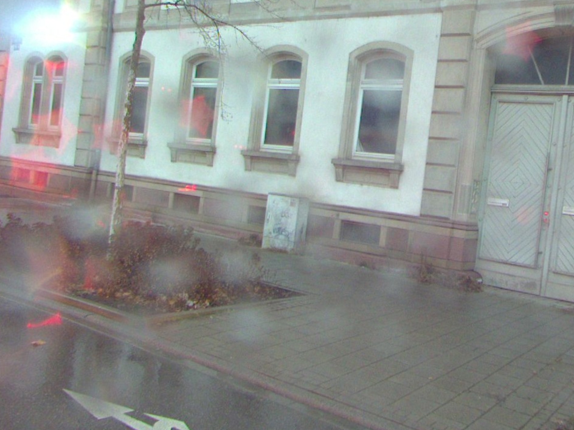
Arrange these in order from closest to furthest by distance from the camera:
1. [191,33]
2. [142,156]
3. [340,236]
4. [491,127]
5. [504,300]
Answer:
[504,300] → [491,127] → [340,236] → [191,33] → [142,156]

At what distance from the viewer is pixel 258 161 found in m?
12.7

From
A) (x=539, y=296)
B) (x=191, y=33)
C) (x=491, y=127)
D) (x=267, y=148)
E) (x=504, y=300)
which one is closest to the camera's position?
(x=504, y=300)

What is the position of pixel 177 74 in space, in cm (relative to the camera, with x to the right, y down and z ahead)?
(-245, -314, 1449)

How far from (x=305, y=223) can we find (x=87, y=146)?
7.37 meters

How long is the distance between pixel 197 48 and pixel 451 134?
22.4 ft

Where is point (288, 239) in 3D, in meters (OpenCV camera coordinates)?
(0.06, 0.44, 11.46)

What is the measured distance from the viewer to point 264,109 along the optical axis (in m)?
12.8

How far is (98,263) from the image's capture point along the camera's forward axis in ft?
26.0

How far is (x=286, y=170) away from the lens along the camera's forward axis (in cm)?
1218

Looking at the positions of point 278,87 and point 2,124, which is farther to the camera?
point 2,124

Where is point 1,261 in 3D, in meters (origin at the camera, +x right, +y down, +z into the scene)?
(-3.55, 0.56, 8.43)

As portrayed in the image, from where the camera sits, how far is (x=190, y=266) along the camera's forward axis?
7883 millimetres

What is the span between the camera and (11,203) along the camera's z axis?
55.4 ft

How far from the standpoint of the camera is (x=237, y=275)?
26.2 feet

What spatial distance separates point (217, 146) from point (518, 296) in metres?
7.33

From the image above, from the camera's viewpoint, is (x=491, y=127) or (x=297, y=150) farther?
(x=297, y=150)

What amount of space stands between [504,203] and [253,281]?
14.1 ft

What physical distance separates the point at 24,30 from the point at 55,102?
2.40 metres

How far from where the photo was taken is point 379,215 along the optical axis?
10.6 metres

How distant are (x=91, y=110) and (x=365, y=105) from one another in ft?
26.9

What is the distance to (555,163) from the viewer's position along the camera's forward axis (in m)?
8.94

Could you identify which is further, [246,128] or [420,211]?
[246,128]
